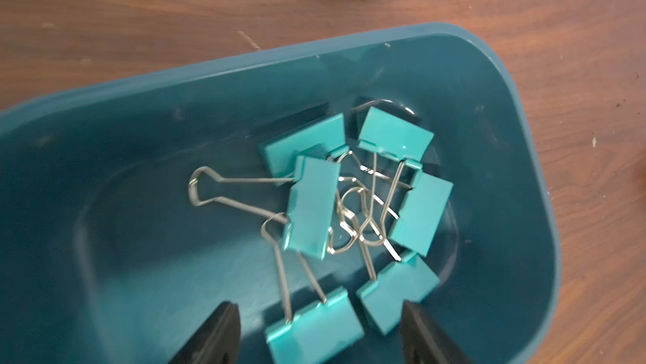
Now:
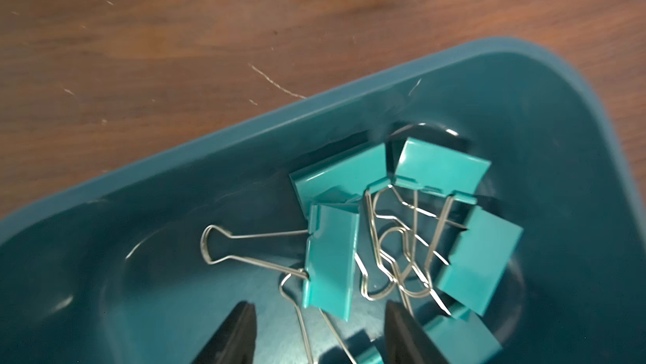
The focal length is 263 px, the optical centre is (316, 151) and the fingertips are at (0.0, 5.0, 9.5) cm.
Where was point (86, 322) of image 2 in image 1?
[60, 249]
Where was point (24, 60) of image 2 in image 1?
out of view
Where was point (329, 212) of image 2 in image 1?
[312, 163]
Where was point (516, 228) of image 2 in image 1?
[449, 184]
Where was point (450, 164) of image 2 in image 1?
[403, 132]
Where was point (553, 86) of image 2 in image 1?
[483, 70]
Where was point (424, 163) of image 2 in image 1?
[383, 130]
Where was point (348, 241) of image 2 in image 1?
[330, 188]
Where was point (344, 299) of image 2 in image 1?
[322, 241]
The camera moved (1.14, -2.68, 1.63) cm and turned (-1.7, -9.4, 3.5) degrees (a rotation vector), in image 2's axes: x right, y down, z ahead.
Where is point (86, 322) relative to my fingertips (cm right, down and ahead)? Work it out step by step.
In image 1: (60, 249)
Lens distortion: small
Without the rotation = (60, 249) rotated by (1.7, 9.4, -3.5) degrees = (140, 241)
Disparity in y = 241 - 322 = -81 px
Pixels from centre = 241 - 151 = 90 px
Depth = (focal length * move down - pixels from centre * move ahead) / disparity = (263 * (-2.68) - 90 * 1.63) / (-81) = (-704.84 - 146.7) / (-81) = -851.54 / (-81) = 10.5 cm
Right of the camera ~ -9.2 cm
Down from the camera ~ 6.4 cm
Offset = (right, down, depth) - fingertips = (-9.2, 6.4, 10.5) - (0.0, 5.0, 9.5) = (-9.2, 1.4, 1.0) cm
Would closing now pinch that exact spot? no
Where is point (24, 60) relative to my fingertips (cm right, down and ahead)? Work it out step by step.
In image 1: out of view, so can't triangulate
Depth by eye ~ 13.0 cm
Right of the camera ~ -14.5 cm
Down from the camera ~ -4.3 cm
Offset = (right, down, depth) - fingertips = (-14.5, -4.3, 13.0) - (0.0, 5.0, 9.5) = (-14.5, -9.3, 3.5) cm
Would closing now pinch that exact spot? no
